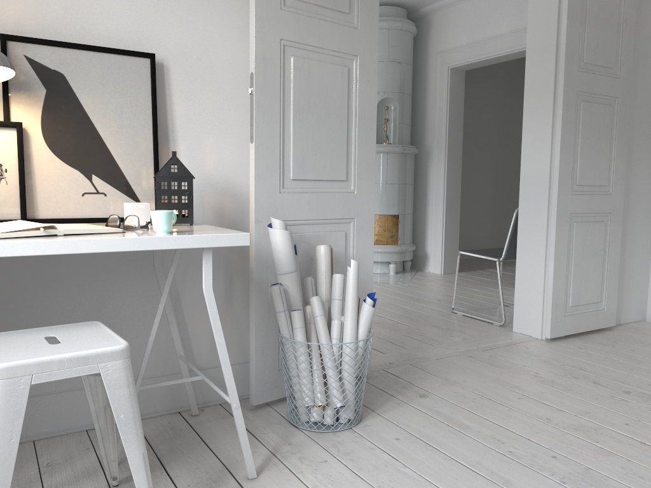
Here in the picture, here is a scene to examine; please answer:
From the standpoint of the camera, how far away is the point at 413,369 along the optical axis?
284cm

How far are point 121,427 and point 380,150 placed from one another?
4.68 metres

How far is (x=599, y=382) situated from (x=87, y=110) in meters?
2.54

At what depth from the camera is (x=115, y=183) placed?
201 centimetres

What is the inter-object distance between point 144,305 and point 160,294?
0.07m

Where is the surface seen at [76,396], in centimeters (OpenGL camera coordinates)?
(-92, -57, -208)

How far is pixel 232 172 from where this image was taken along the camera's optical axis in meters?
2.31

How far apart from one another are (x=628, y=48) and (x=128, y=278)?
10.7 ft

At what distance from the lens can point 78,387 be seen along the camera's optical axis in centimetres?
208

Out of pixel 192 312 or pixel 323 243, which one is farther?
pixel 323 243

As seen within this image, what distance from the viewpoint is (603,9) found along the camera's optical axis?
3.35m

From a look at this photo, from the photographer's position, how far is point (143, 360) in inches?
72.6

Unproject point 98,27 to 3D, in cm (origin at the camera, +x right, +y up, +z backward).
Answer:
(-81, 77, -201)

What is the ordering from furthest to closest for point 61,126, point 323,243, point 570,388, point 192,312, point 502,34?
point 502,34 > point 570,388 > point 323,243 > point 192,312 > point 61,126

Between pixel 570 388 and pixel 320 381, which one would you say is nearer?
pixel 320 381

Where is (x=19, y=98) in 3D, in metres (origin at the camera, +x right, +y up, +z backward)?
(-1.00, 0.47, -1.85)

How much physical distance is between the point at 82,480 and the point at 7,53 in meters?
1.38

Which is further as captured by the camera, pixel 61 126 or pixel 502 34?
pixel 502 34

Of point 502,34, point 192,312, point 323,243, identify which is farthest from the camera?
point 502,34

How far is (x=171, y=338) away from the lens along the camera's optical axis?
2247 mm

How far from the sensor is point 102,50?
1969 millimetres

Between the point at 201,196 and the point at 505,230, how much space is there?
6.08 meters

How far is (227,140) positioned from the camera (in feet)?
7.51
